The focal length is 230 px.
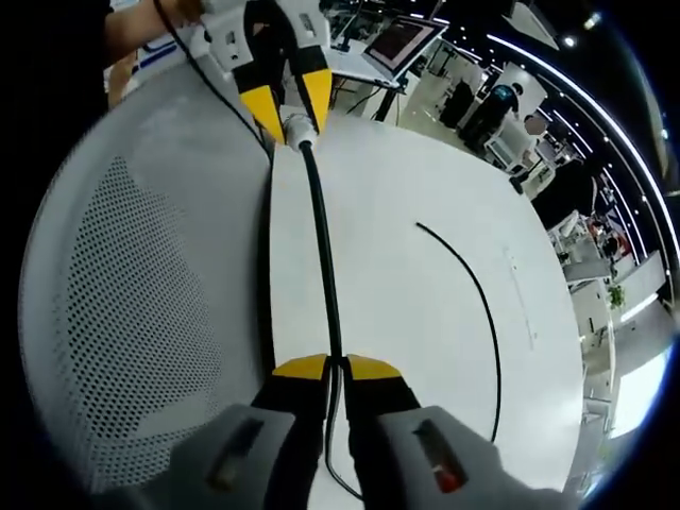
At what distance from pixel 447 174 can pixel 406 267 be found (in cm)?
39.2

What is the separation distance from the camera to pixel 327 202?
0.373 metres

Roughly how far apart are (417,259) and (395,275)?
0.059 m

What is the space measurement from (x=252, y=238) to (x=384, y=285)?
0.672ft

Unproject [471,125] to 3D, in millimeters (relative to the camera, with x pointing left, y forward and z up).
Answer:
(-1985, 2541, 2001)

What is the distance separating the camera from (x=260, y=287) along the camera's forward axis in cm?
29.2

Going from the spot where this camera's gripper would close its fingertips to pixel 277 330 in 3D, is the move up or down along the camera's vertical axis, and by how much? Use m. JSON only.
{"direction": "down", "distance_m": 0.026}

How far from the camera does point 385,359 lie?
0.272 m

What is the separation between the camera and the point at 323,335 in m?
0.266

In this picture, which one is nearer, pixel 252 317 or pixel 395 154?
pixel 252 317

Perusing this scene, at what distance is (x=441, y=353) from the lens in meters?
0.298

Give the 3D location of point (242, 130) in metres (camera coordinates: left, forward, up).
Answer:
(0.148, 0.278, 0.194)

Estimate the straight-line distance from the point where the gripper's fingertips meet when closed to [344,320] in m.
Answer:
0.159

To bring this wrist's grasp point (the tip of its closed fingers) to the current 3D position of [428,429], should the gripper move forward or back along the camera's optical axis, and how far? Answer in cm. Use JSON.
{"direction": "back", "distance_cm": 7.7}

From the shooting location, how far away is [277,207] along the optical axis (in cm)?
33.7

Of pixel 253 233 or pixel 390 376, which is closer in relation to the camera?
pixel 390 376

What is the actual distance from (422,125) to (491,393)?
122.57 inches

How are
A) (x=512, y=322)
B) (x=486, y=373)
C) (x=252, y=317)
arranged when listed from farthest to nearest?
(x=512, y=322) > (x=486, y=373) > (x=252, y=317)

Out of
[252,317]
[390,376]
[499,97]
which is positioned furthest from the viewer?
[499,97]

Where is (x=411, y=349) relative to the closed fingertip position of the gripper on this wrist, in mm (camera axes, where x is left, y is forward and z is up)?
(-97, 164, -68)

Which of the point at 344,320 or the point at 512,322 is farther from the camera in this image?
the point at 512,322

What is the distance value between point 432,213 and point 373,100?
172.6 cm

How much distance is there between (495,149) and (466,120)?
1.087 m

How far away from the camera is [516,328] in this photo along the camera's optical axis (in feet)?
1.227

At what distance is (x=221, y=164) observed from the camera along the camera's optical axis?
0.766 feet

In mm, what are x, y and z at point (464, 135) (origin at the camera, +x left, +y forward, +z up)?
(-1911, 2682, 1878)

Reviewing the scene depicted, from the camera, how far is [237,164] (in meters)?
0.274
